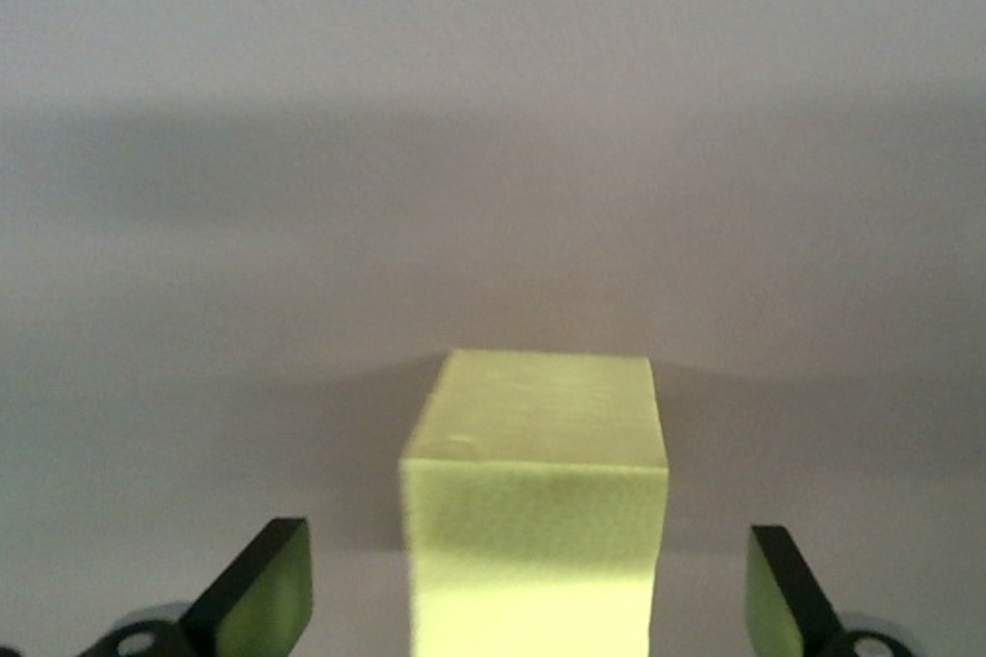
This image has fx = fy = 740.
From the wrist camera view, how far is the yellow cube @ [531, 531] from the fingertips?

0.7 cm

